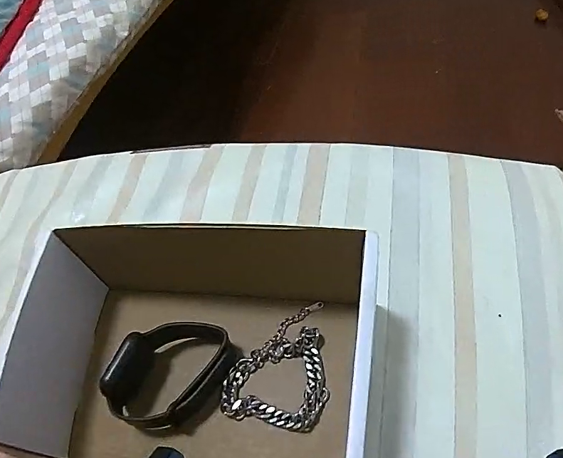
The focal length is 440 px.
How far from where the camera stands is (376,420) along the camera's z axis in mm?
200

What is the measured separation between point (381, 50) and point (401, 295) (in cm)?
109.0

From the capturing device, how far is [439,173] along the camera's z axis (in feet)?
0.931

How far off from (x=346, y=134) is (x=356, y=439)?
88.5cm

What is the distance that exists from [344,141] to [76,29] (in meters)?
0.606

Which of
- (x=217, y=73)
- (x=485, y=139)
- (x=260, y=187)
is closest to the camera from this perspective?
(x=260, y=187)

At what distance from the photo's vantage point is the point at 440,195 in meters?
0.273

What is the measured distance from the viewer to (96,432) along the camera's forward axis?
0.730ft

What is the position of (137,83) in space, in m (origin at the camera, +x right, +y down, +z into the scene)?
(-0.451, -0.459, 1.254)

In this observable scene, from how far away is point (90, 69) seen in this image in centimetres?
55.1

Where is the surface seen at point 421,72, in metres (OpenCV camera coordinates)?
(0.347, -0.431, 1.078)

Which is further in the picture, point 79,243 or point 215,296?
point 215,296

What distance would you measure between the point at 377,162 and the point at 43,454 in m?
0.280

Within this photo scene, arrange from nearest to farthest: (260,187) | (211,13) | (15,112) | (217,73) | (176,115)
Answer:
1. (260,187)
2. (15,112)
3. (176,115)
4. (217,73)
5. (211,13)

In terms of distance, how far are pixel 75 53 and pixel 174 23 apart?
3.537 feet

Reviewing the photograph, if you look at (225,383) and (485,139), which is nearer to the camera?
(225,383)

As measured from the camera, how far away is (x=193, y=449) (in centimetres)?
20.8

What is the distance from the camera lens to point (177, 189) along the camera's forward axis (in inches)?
12.52

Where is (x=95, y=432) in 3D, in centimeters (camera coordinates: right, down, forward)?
(-11.5, 11.0, 22.3)

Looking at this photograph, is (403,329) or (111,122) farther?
(111,122)

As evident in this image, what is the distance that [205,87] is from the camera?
1.165 metres

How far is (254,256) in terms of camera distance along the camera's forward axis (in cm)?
21.4

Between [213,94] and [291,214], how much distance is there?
945mm
